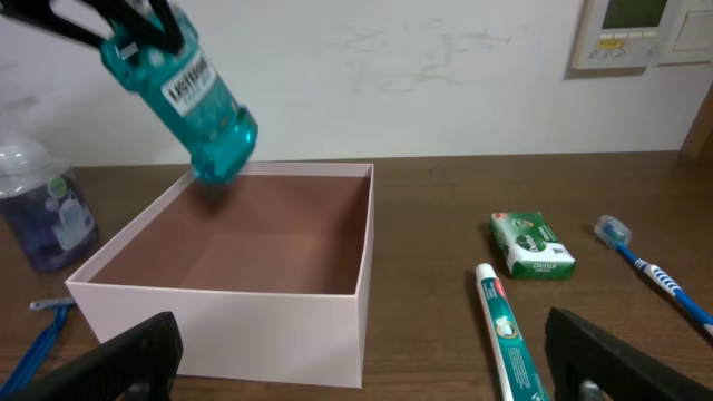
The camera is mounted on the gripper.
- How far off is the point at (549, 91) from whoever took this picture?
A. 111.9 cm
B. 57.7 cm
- B
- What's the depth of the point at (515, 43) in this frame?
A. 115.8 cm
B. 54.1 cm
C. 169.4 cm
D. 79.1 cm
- B
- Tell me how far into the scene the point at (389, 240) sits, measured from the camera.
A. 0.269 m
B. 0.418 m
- B
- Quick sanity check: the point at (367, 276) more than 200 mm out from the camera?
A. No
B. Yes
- B
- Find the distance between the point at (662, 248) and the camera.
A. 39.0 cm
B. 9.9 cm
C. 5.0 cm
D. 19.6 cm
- A
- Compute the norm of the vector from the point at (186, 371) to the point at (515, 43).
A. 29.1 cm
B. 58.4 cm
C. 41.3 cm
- B
